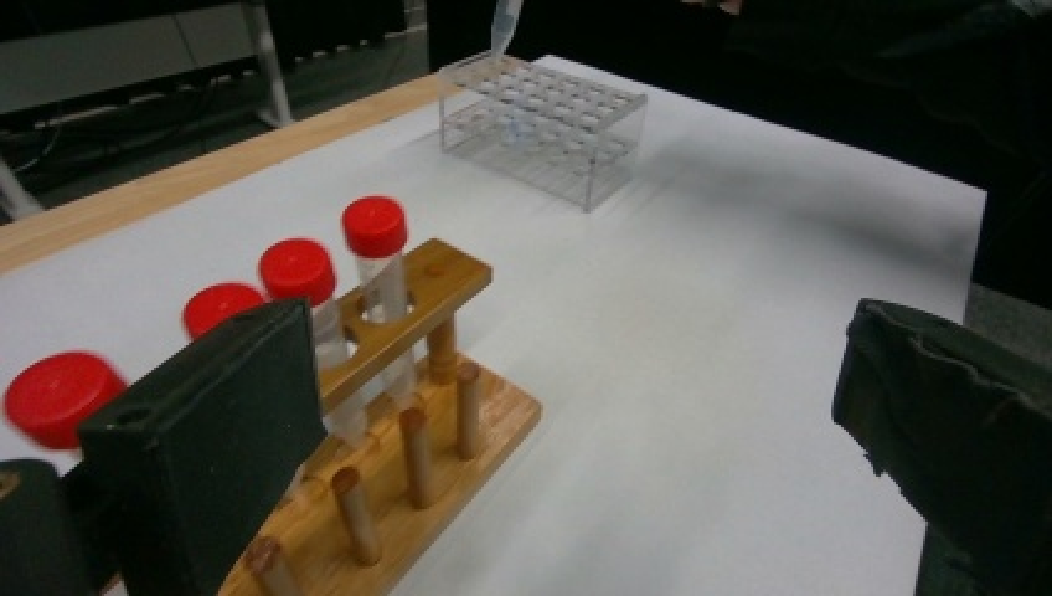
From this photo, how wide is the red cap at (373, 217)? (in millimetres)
Approx. 20 mm
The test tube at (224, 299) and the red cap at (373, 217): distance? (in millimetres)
Approx. 53 mm
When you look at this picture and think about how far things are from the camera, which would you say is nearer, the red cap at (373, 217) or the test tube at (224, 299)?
The test tube
